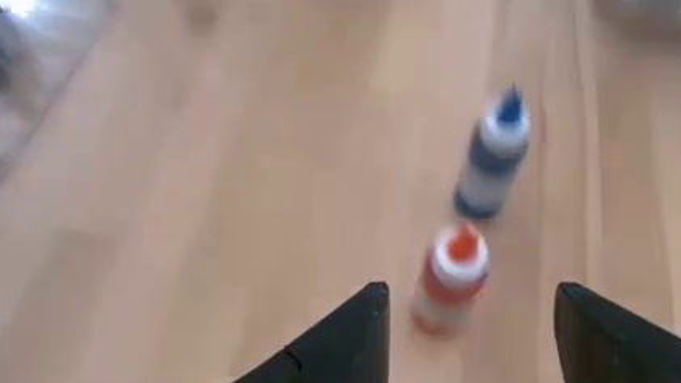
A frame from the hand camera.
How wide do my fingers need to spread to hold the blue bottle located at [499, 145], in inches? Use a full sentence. Width-wise, the blue bottle located at [499, 145] comes in at 1.2 inches.
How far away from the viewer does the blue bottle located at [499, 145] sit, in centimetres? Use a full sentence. The distance from the camera to the blue bottle located at [499, 145] is 30.6 centimetres.
